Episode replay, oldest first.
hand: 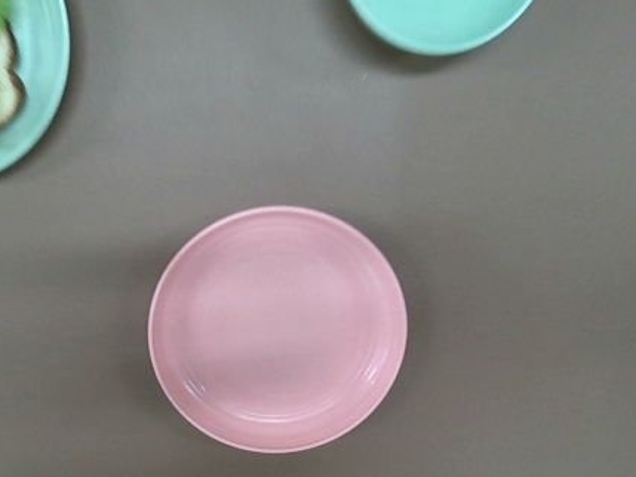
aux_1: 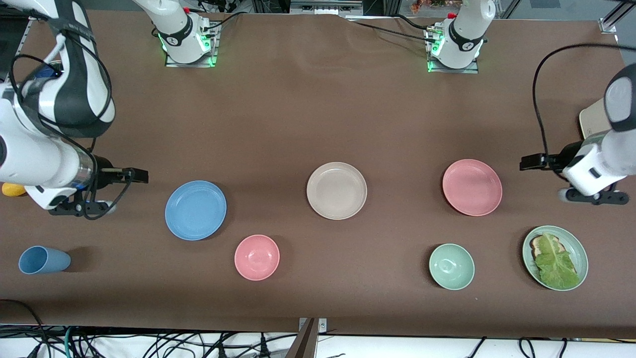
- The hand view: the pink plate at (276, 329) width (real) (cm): 19.7
